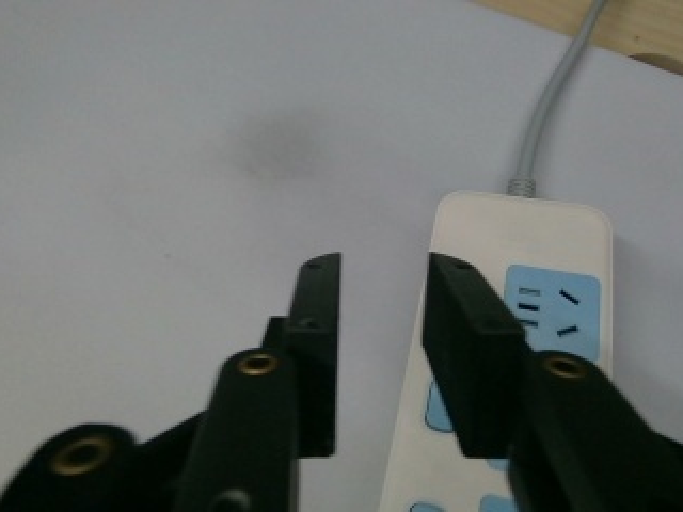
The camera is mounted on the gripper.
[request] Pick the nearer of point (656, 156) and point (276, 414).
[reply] Point (276, 414)
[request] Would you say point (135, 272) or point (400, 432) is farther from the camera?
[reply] Point (135, 272)
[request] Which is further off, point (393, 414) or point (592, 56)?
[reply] Point (592, 56)
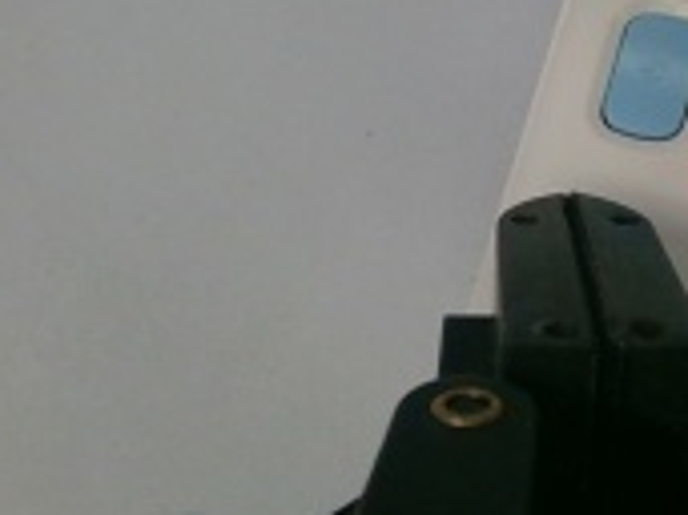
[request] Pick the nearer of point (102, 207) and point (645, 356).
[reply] Point (645, 356)
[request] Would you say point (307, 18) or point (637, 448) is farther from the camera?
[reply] Point (307, 18)
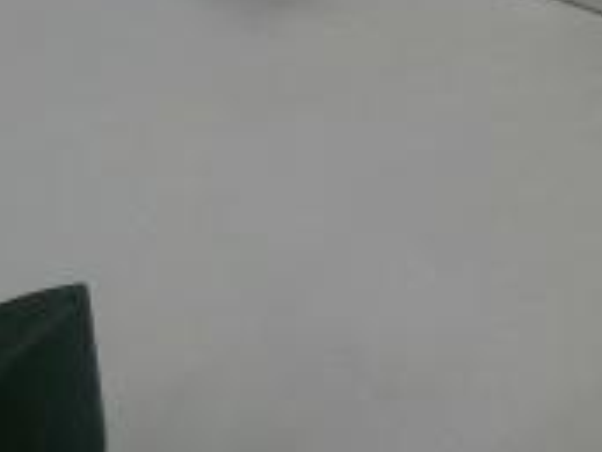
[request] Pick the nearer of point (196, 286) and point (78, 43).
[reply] Point (196, 286)
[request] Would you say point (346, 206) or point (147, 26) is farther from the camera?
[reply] Point (147, 26)
